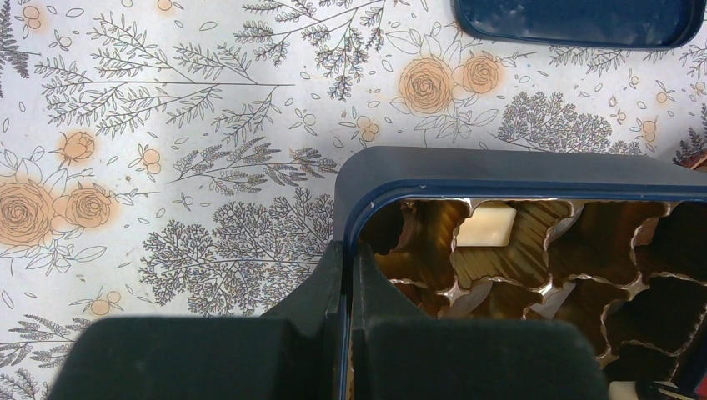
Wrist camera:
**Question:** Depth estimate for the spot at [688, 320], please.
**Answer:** approximately 16.5 cm

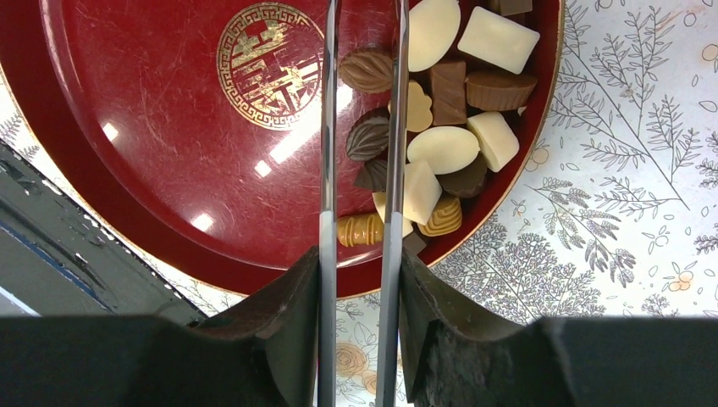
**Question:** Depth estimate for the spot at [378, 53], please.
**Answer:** approximately 19.3 cm

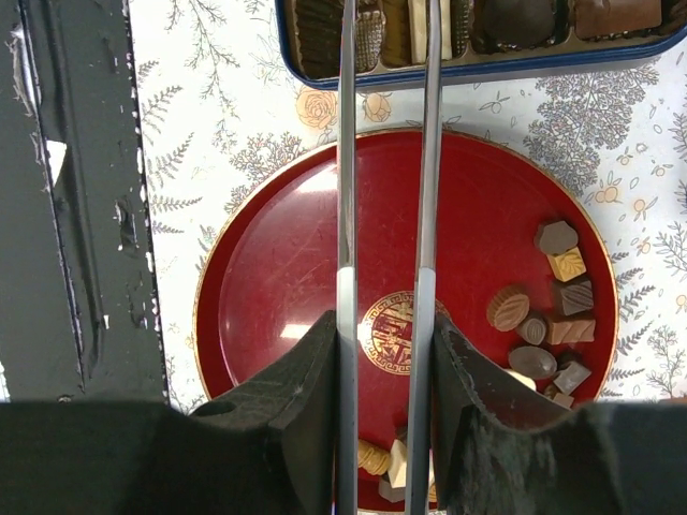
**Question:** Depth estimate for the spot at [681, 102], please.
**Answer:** approximately 29.4 cm

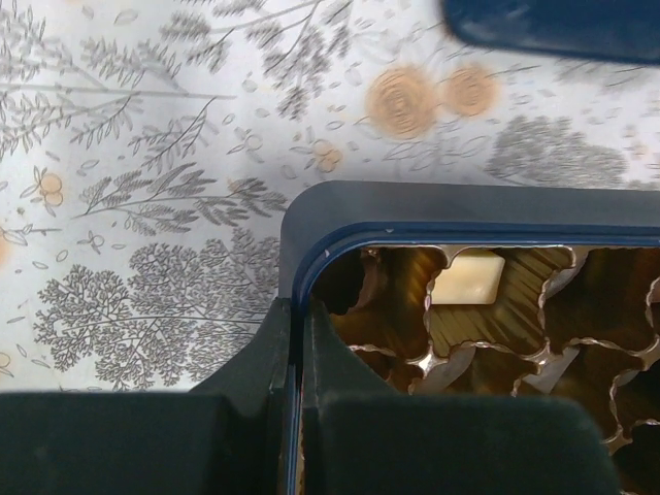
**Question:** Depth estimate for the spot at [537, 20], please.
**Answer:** approximately 25.6 cm

